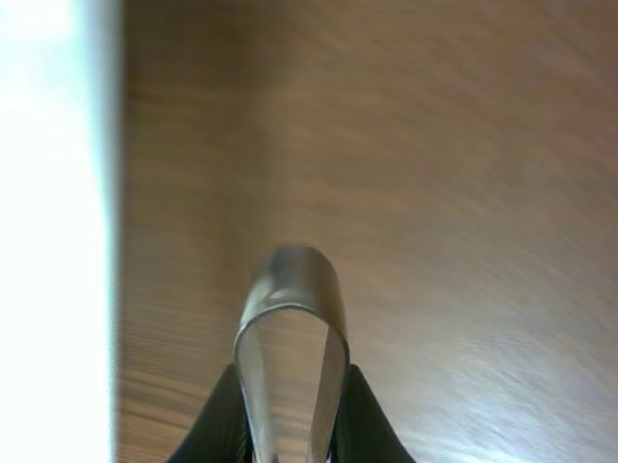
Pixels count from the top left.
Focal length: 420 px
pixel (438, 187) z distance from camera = 19 centimetres
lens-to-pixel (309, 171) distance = 20 centimetres
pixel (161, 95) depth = 20 centimetres
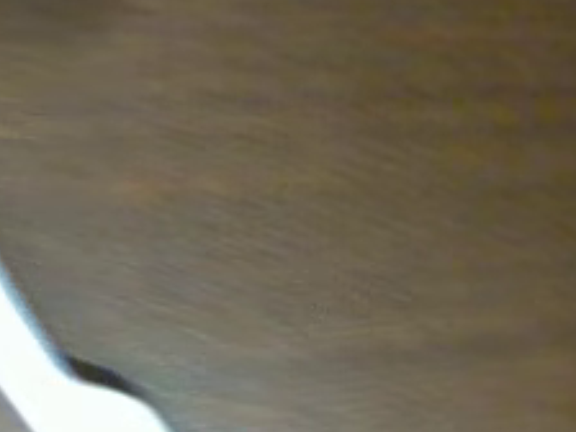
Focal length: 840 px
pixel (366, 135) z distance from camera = 21 centimetres
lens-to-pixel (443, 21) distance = 22 centimetres
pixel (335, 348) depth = 21 centimetres
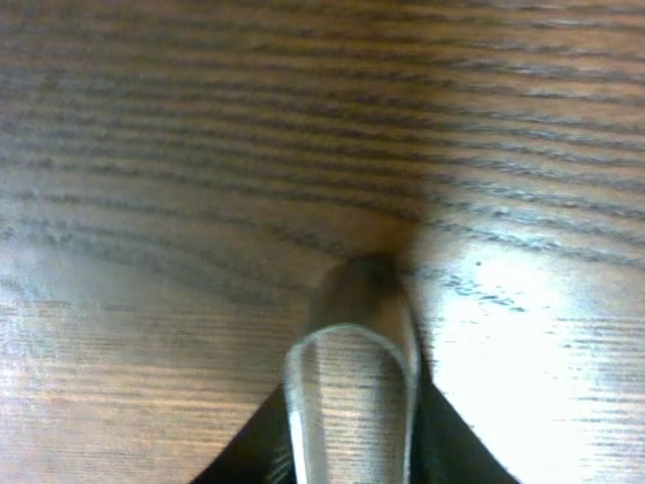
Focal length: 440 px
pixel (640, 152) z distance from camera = 7 centimetres
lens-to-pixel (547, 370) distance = 9 centimetres
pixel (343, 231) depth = 8 centimetres
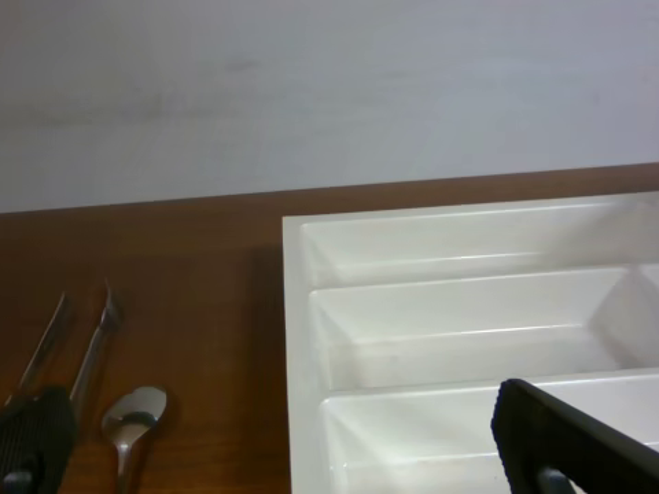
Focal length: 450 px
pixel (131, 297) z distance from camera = 42 centimetres
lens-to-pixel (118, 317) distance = 39 centimetres
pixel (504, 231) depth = 45 centimetres
